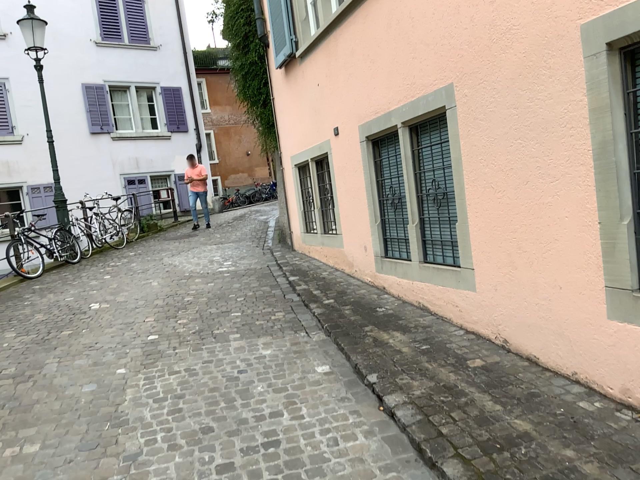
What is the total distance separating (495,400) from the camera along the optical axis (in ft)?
9.19

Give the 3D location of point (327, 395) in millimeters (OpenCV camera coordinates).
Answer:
(79, 937, 3230)

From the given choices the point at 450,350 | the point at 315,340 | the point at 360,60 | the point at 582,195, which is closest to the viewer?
the point at 582,195

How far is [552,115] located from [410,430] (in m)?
1.74

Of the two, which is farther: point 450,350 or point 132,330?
point 132,330

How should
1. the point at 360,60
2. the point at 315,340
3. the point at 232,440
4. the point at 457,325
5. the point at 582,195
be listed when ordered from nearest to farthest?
1. the point at 582,195
2. the point at 232,440
3. the point at 457,325
4. the point at 315,340
5. the point at 360,60

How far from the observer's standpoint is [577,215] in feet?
8.72

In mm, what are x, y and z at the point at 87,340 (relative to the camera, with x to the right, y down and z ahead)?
(-1985, 872, 4664)

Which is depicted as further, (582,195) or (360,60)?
(360,60)

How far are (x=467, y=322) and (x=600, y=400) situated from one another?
3.80ft

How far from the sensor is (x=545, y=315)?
2.99 metres

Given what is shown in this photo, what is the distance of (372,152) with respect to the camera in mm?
4969

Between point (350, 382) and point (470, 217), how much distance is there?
132 centimetres

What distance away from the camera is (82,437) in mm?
2961

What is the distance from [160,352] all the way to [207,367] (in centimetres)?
60

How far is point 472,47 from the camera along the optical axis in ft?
10.6

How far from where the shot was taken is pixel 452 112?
354cm

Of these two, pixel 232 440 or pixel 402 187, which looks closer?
pixel 232 440

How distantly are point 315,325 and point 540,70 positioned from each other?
2706 millimetres

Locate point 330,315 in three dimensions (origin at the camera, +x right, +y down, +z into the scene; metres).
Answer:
(0.14, 0.66, 4.68)

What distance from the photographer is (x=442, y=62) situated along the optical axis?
354cm

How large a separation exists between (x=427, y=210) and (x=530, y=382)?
1.60 metres

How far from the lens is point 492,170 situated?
10.6 feet
